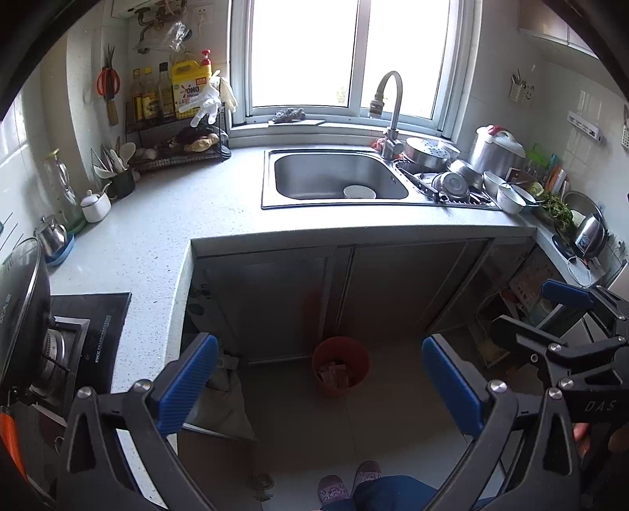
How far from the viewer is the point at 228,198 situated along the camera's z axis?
21.29 inches

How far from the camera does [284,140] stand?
32.56 inches

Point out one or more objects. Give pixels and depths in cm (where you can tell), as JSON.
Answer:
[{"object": "white speckled counter", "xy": [165, 220], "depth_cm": 47.2}, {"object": "red trash bin", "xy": [340, 366], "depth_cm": 91.6}, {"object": "white bowl", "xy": [359, 192], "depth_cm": 88.1}, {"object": "steel sink", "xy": [338, 181], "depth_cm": 88.3}, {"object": "wok", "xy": [28, 307]}]

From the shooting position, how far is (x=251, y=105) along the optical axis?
76.6 cm

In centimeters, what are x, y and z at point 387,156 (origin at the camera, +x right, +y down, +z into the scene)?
(25.7, -40.7, 79.3)

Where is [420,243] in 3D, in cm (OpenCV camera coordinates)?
(26.7, -6.1, 58.1)

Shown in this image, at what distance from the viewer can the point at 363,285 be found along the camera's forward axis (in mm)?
675

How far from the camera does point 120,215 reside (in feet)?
1.608

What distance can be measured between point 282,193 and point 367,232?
46.8 cm

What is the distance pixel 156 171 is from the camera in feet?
2.245

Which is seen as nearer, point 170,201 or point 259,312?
point 170,201

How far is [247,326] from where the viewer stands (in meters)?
0.722

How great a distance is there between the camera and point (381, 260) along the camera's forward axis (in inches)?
23.80

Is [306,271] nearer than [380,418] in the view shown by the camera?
Yes

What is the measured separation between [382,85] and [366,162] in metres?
0.340

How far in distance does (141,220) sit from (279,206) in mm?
356

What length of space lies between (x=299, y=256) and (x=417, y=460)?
0.948 metres

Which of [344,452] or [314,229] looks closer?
[314,229]
